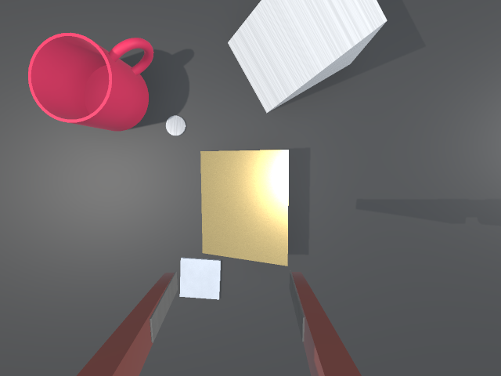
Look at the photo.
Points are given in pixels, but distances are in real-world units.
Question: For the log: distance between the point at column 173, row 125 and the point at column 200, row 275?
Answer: Roughly 19.3cm.

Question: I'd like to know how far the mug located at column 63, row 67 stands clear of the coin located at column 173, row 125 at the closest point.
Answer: Roughly 2.9cm.

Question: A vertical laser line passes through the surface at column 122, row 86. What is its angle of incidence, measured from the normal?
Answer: Roughly 90 degrees.

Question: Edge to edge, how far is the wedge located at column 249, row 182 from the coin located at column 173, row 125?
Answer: Roughly 3.1cm.

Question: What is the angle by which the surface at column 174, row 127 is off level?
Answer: Roughly 0 degrees.

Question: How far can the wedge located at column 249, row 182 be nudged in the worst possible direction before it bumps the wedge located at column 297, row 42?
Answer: Roughly 4.6cm.

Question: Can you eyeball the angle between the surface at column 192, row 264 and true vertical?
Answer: Roughly 90 degrees.

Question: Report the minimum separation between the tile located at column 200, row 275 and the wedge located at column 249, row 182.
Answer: Roughly 0.7cm.

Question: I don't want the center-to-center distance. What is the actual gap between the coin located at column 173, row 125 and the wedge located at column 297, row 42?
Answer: Roughly 9.3cm.

